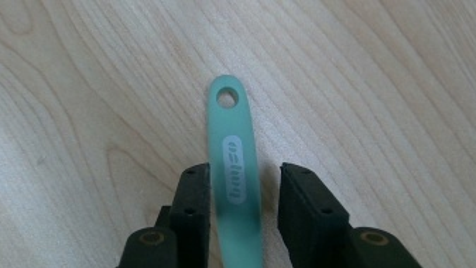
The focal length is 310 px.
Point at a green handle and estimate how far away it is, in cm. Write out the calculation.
Location: (236, 205)
Opposite edges: (217, 208), (260, 205)
Apparent size = √((260 − 217)² + (208 − 205)²) = 43 px
Real size ≈ 1.4 cm
Distance = focal length × real size ÷ apparent size = 310 × 1.4 ÷ 43 = 10.1 cm
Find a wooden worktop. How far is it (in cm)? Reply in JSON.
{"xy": [48, 106], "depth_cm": 11.8}
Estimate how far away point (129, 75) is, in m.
0.118
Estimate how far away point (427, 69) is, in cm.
11.9
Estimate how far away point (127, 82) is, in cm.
11.8
